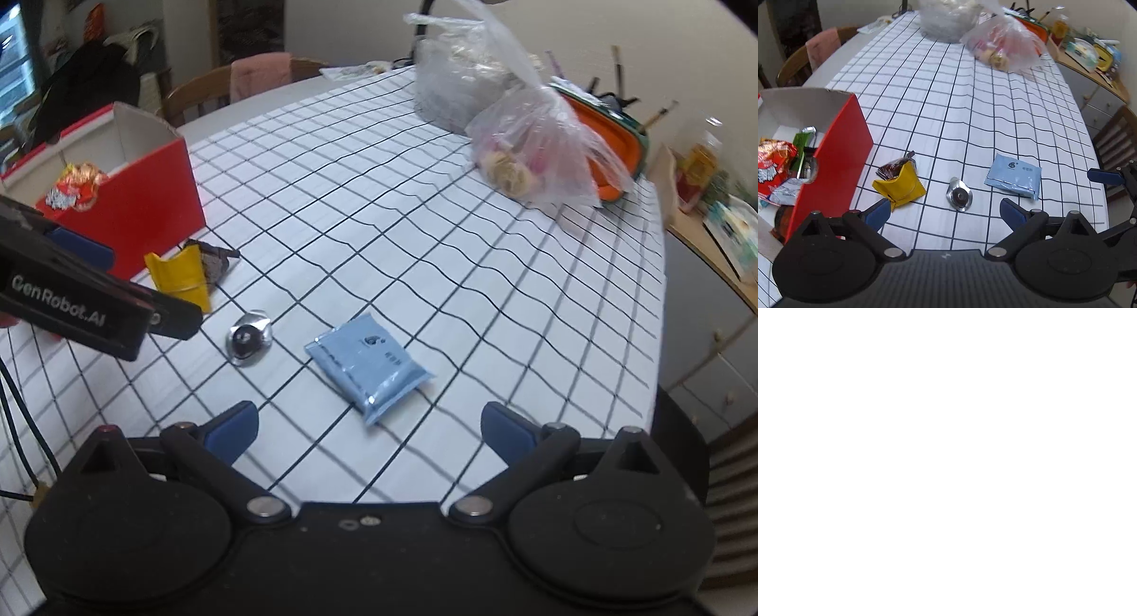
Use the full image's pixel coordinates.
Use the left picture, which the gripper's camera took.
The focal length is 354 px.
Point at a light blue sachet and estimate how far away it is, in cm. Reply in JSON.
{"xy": [370, 367], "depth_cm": 24.3}
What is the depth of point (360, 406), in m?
0.229
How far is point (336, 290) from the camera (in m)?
0.306
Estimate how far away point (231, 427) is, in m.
0.105
